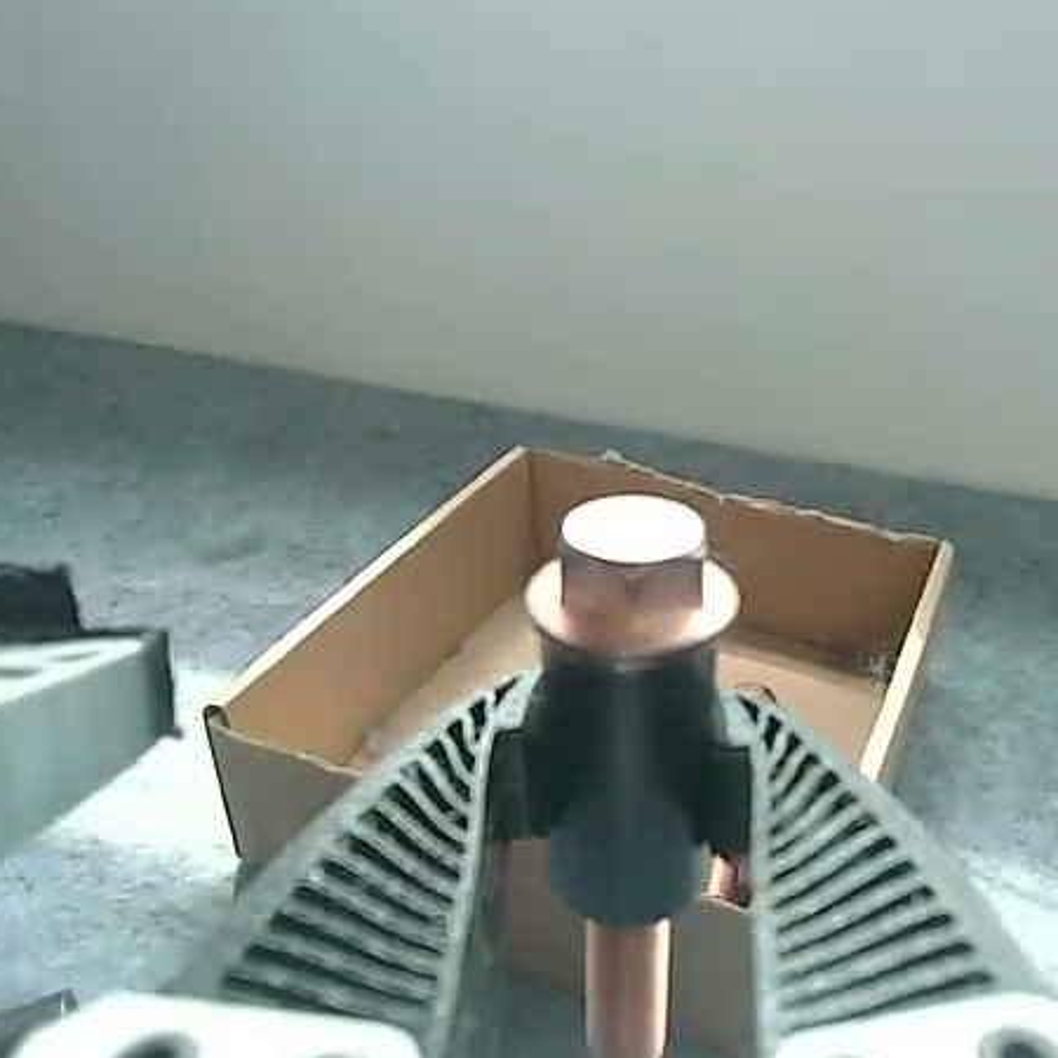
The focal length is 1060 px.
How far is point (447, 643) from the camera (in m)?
0.343
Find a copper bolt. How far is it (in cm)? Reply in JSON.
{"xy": [624, 958], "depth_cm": 12.7}
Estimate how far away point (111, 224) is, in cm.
53.7
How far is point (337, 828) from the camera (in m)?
0.093
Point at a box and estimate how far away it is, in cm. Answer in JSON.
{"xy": [424, 628], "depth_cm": 32.8}
